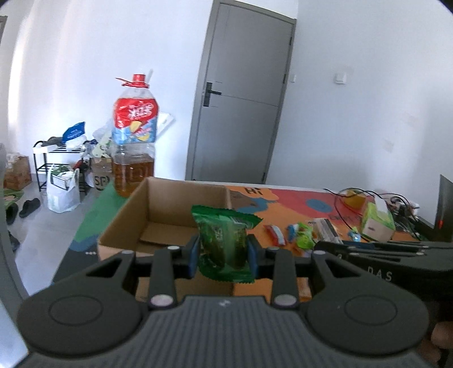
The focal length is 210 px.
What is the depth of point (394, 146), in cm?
80.0
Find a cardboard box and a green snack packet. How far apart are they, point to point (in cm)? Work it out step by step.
Cardboard box: at (155, 219), depth ≈ 40.2 cm
Green snack packet: at (222, 228), depth ≈ 13.8 cm
Difference across the image ≈ 14.2 cm
Depth difference = 40.2 − 13.8 = 26.4 cm
Total distance = √(difference across the image² + depth difference²) = √(14.2² + 26.4²) = 30.0 cm
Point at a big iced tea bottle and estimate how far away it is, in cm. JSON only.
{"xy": [136, 110], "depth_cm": 41.2}
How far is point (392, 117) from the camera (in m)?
0.797
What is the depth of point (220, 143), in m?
2.045
